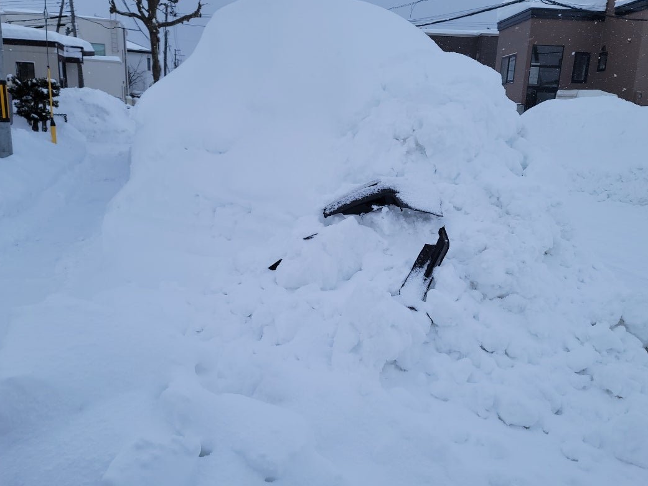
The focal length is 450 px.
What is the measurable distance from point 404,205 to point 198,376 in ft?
7.46

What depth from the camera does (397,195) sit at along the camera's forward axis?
4.18 meters

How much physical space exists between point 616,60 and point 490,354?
2309 cm

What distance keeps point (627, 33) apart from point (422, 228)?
72.9ft

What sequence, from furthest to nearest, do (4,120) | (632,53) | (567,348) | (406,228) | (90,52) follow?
(90,52)
(632,53)
(4,120)
(406,228)
(567,348)

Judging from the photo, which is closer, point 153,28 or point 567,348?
point 567,348

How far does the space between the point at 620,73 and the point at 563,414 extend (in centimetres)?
2273

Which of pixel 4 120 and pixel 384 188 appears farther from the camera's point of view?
pixel 4 120

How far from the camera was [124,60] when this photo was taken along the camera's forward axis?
1439 inches

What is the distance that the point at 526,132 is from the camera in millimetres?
5786

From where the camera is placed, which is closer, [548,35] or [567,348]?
[567,348]

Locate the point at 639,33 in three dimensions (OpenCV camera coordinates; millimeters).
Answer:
(13314, -8846, 19206)

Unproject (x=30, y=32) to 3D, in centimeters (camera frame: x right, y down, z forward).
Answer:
(-1405, -1013, 2167)

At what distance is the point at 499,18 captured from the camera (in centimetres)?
2419

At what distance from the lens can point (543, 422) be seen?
9.48ft

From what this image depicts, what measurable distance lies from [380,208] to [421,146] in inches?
40.1

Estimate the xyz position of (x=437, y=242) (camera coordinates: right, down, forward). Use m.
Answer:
(0.97, -0.01, 3.87)

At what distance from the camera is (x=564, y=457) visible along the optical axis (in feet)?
8.75

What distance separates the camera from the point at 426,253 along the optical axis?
12.3 ft

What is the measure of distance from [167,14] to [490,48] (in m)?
22.7

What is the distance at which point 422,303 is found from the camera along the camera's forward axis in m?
3.39

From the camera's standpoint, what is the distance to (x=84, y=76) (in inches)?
1303

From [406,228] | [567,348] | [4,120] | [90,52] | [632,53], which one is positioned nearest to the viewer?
[567,348]
